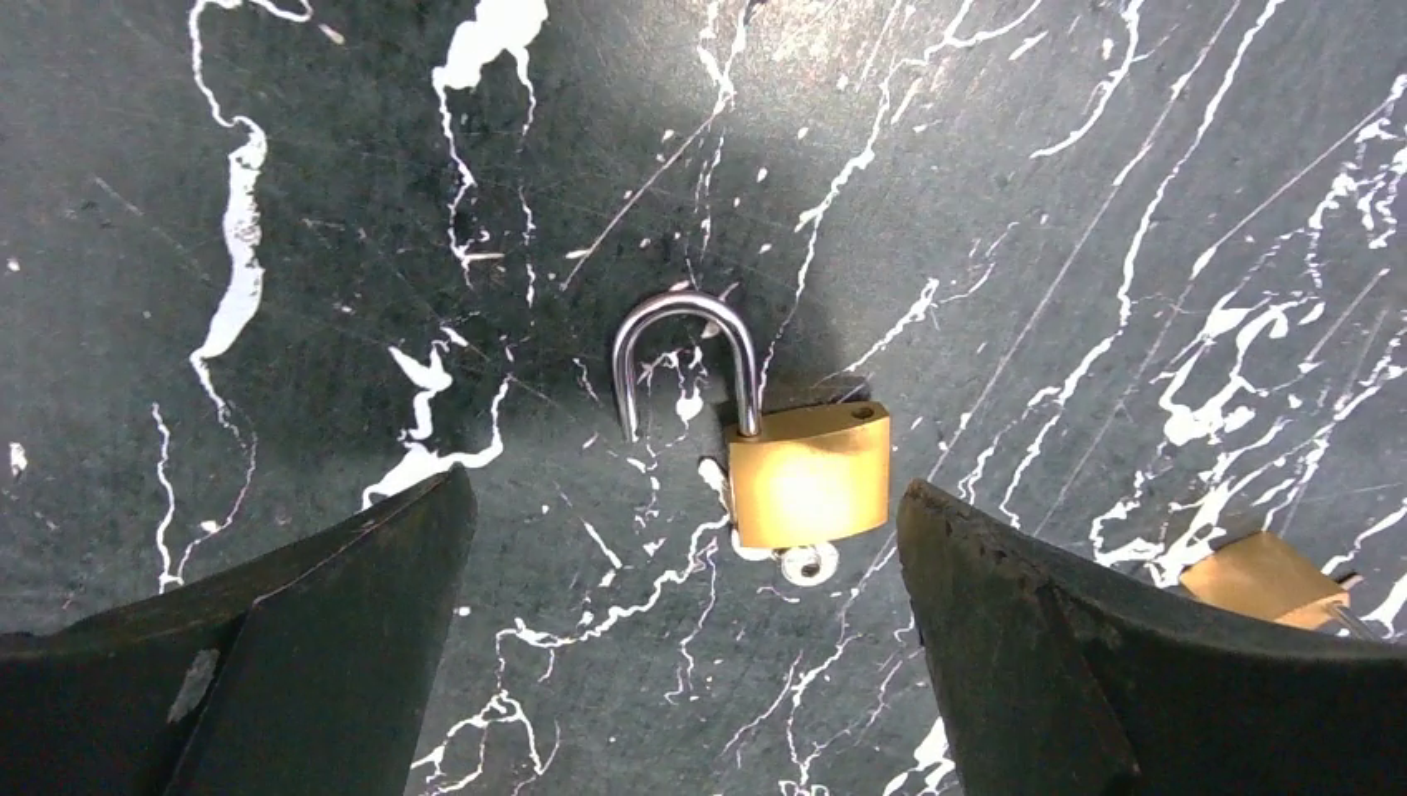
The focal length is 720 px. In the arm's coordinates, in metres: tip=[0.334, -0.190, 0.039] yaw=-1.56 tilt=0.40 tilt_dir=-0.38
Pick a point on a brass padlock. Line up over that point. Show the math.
Brass padlock: pixel (808, 473)
Where the gripper would land: (667, 440)
Gap right in the image ≈ 0.030 m
Gap up in the image ≈ -0.003 m
Image right, in the arm's axes = (cos(yaw), sin(yaw)) = (cos(-1.56), sin(-1.56)) = (0.011, -1.000)
Image up, in the arm's axes = (-sin(yaw), cos(yaw)) = (1.000, 0.011)
Move = gap right * image right + gap up * image up = 0.030 * (0.011, -1.000) + (-0.003) * (1.000, 0.011) = (-0.003, -0.030) m
Target = tip + move = (0.334, -0.190) + (-0.003, -0.030) = (0.331, -0.220) m
Distance to move = sqrt((-0.003)^2 + (-0.030)^2) = 0.030 m
Lined up already (within 0.02 m)? 0.030 >= 0.02, so no
